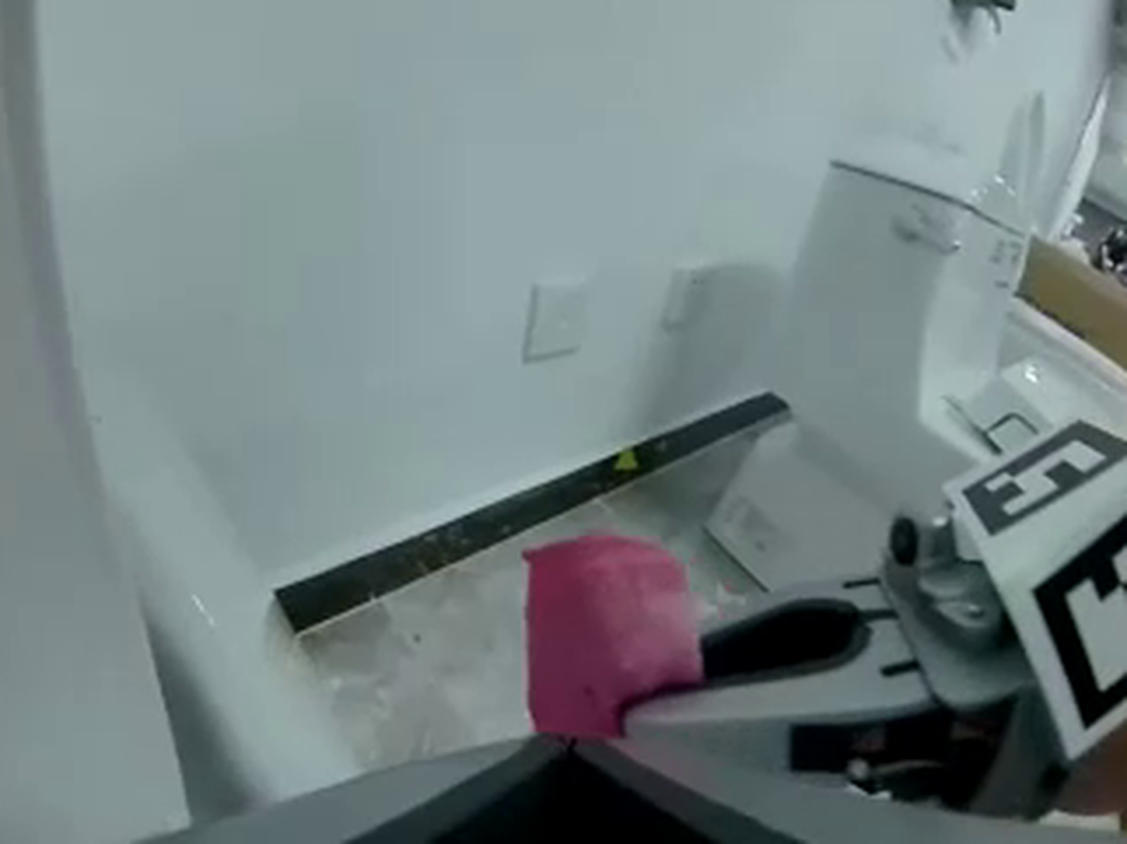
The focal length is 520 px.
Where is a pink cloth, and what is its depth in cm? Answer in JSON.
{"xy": [614, 632], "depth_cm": 19.0}
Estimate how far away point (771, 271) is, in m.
0.815
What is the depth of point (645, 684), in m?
0.182
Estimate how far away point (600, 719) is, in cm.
18.6
